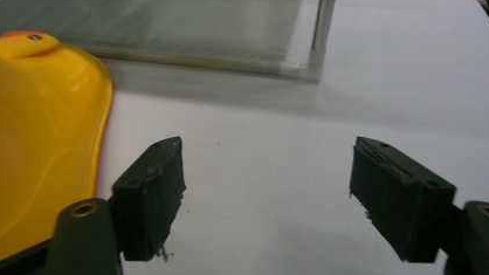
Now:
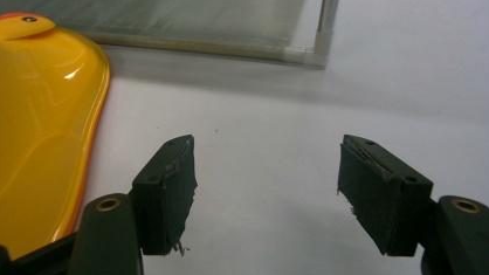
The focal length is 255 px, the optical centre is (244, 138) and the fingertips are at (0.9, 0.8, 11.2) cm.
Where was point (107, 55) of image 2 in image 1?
[108, 70]
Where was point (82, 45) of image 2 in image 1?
[84, 60]
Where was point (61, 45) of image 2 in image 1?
[65, 61]
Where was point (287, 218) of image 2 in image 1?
[287, 227]
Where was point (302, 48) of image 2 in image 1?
[296, 64]
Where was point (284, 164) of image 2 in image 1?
[283, 175]
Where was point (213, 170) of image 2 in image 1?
[215, 181]
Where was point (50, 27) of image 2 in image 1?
[55, 44]
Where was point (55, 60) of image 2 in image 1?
[60, 76]
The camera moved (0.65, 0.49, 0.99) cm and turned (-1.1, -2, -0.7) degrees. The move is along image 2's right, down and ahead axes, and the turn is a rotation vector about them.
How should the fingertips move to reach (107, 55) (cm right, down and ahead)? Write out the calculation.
In image 1: (108, 70)
Lens distortion: small, but the parallax is too slight for a reliable depth
Depth by eye ≈ 21.7 cm
Right of the camera ≈ -11.8 cm
Down from the camera ≈ -7.2 cm
Offset = (right, down, depth) - fingertips = (-11.8, -7.2, 21.7) - (0.9, 0.8, 11.2) = (-12.7, -8.0, 10.5) cm
Between the fingers? no
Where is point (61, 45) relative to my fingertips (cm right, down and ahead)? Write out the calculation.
In image 1: (65, 61)
Lens distortion: small
Corrected for the turn = (65, 61) rotated by (1.1, 2, 0.7) degrees = (78, 55)
Parallax in x = 78 - 61 = 17 px
Pixels from centre = 78 - 244 = -166 px
Depth = (focal length * move right - pixels from centre * move ahead) / parallax = (255 * 0.65 - (-166) * 0.99) / 17 = (165.75 - (-164.34)) / 17 = 330.09 / 17 = 19.4 cm
Right of the camera ≈ -14.1 cm
Down from the camera ≈ -7.2 cm
Offset = (right, down, depth) - fingertips = (-14.1, -7.2, 19.4) - (0.9, 0.8, 11.2) = (-15.0, -8.0, 8.2) cm
Between the fingers? no
